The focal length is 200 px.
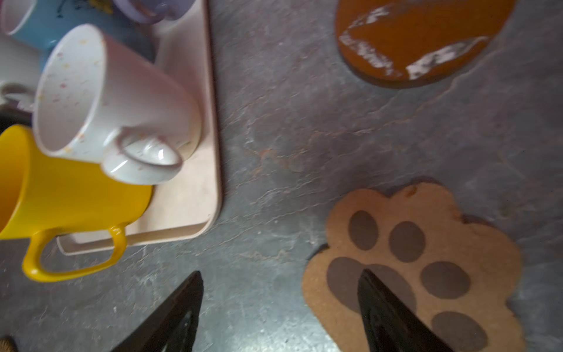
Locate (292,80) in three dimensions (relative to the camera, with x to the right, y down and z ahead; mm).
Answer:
(14, -78, 182)

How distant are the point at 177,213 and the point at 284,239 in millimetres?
121

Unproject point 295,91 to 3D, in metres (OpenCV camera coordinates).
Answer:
(0.016, -0.067, 0.179)

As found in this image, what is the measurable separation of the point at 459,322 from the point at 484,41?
0.531ft

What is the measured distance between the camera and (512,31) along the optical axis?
128 millimetres

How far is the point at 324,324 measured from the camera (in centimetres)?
14.3

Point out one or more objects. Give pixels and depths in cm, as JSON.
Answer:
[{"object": "worktop", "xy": [289, 122], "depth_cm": 17.7}, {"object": "paw-print coaster", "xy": [438, 213], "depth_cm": 12.7}]

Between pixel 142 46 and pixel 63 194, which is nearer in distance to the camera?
pixel 63 194

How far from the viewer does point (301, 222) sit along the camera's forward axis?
0.162 meters

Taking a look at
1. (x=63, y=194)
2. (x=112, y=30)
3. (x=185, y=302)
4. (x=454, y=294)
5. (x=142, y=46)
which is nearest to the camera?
(x=185, y=302)

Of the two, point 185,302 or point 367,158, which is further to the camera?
point 367,158

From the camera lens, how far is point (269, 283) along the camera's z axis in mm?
165

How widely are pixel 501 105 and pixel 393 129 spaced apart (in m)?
0.061

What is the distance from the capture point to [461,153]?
129 millimetres

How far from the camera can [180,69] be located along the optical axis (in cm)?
23.6

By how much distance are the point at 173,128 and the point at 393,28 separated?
0.185m

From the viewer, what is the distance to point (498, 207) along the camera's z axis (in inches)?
4.70

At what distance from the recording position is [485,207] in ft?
0.399
